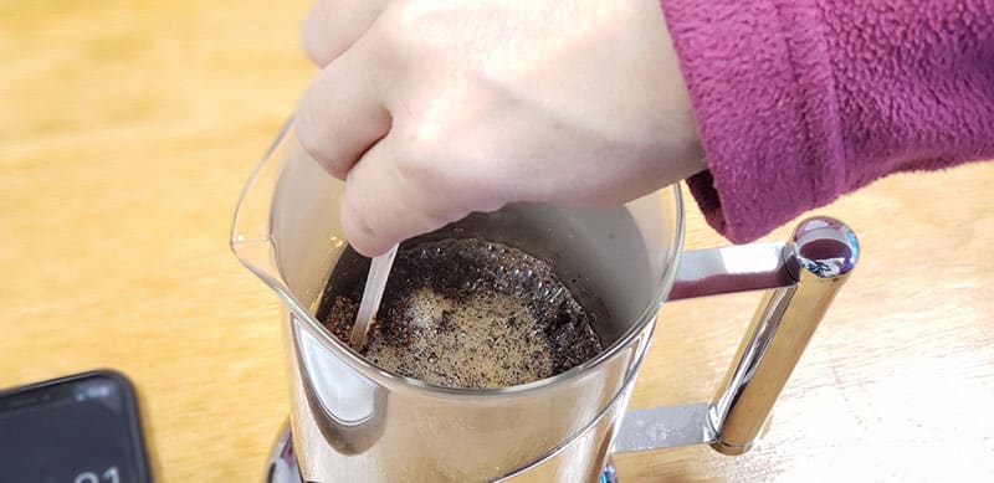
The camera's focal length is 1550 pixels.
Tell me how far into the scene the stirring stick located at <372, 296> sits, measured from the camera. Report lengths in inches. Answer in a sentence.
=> From the lens, the stirring stick located at <372, 296> is about 16.9in away.
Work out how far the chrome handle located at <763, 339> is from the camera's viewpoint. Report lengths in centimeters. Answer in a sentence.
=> From where the picture was taken, the chrome handle located at <763, 339> is about 44.8cm away.
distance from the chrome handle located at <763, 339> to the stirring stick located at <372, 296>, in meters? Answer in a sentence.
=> Taking depth into account, the chrome handle located at <763, 339> and the stirring stick located at <372, 296> are 0.114m apart.
